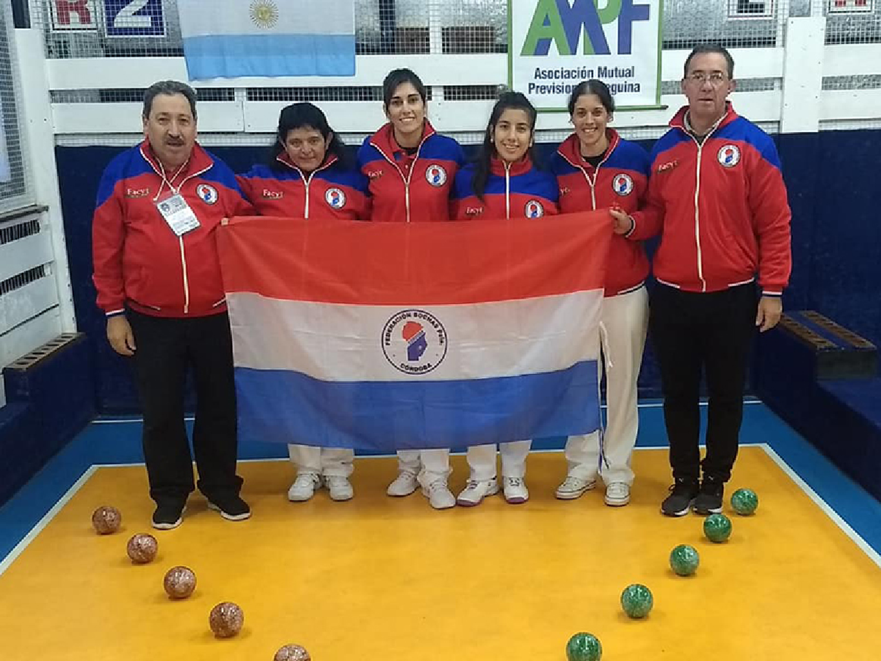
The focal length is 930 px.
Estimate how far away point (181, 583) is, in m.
3.12
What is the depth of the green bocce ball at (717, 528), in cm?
343.2
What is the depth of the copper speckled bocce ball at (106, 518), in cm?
368.2
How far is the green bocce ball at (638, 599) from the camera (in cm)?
290.8
